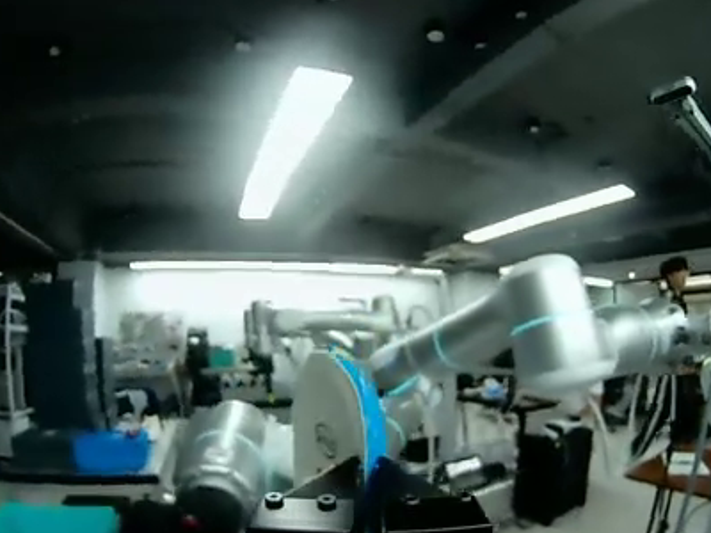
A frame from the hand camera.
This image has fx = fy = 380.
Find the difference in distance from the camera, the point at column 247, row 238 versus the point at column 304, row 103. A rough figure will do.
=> 2.7 metres.
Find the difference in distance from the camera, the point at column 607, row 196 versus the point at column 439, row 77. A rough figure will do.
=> 0.9 metres.
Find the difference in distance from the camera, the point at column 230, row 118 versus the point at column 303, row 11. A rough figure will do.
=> 0.9 metres.
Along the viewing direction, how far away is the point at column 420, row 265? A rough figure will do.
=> 5.1 metres.
